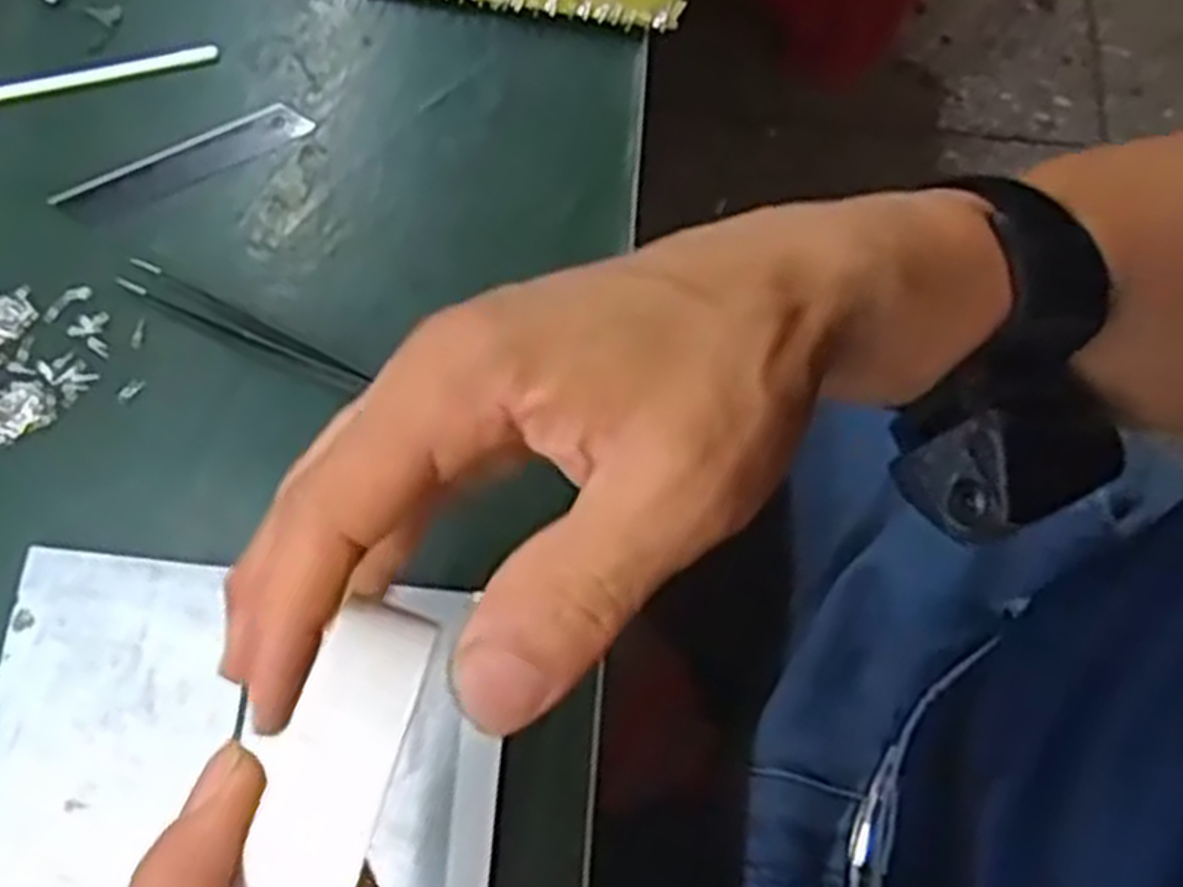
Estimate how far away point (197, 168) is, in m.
0.430
